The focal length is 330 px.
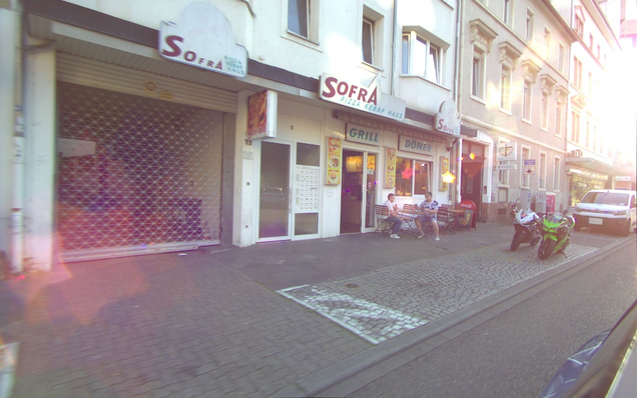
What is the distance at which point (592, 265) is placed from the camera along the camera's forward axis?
7.16 metres

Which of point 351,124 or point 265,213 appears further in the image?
point 265,213

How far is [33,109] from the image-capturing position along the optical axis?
4.90 meters

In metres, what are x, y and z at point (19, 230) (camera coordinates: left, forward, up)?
(4.23, 4.72, -0.48)

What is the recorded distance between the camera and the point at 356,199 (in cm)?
1261

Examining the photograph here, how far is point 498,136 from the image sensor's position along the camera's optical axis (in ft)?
50.2

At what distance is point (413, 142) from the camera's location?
1102 cm

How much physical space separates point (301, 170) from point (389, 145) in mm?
3371

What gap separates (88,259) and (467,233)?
33.7 ft

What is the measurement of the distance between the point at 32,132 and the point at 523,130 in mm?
19712

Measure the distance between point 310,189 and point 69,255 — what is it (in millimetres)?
5080

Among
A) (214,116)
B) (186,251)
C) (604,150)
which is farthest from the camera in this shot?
(604,150)

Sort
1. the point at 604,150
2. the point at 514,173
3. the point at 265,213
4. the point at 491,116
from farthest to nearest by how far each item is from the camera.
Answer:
the point at 604,150, the point at 514,173, the point at 491,116, the point at 265,213

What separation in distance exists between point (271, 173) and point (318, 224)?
96.1 inches

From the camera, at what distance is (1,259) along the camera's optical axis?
468 centimetres

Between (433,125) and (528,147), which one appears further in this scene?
(528,147)

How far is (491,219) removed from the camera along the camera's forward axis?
14950 millimetres

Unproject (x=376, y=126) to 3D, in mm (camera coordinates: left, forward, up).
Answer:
(-1877, 9945, 1993)

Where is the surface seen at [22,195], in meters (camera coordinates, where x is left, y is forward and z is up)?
(4.22, 4.77, 0.00)

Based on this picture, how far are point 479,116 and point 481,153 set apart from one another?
2.12m

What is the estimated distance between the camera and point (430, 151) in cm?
1171

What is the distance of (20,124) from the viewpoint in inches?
185

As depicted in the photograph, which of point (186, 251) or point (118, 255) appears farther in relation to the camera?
point (186, 251)
